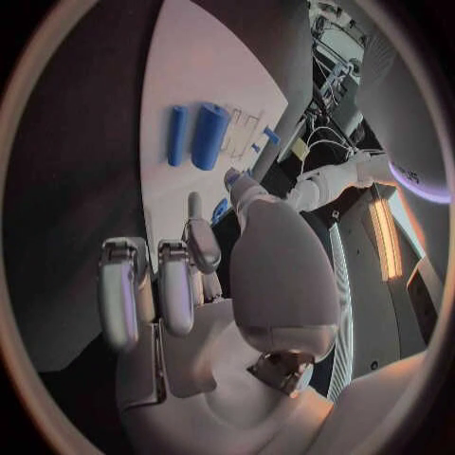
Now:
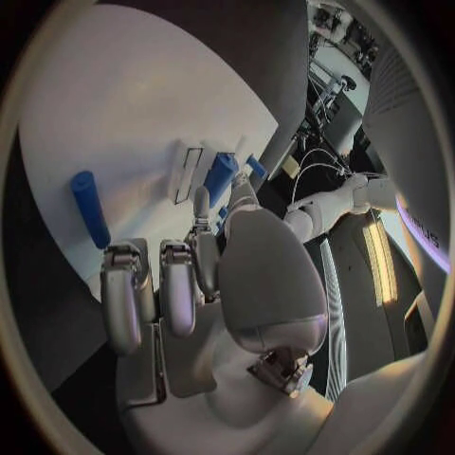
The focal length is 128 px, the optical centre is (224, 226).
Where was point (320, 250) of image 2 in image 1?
[329, 233]
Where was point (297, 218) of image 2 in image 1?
[305, 187]
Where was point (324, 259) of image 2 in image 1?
[333, 242]
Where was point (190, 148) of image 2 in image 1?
[234, 108]
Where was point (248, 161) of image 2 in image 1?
[265, 131]
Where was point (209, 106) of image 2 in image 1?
[244, 84]
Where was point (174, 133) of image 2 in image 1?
[225, 98]
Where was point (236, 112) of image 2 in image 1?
[259, 90]
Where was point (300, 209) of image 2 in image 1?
[309, 179]
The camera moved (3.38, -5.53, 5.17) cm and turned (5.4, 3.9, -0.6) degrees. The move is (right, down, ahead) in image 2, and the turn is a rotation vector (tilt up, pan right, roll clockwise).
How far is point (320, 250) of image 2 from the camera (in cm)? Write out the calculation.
Match in image 1: (329, 233)
Lens distortion: too large to triangulate
Depth by eye ~ 236.9 cm
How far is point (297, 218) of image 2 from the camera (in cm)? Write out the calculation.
Match in image 1: (305, 187)
Lens distortion: too large to triangulate
Depth by eye ~ 34.3 cm
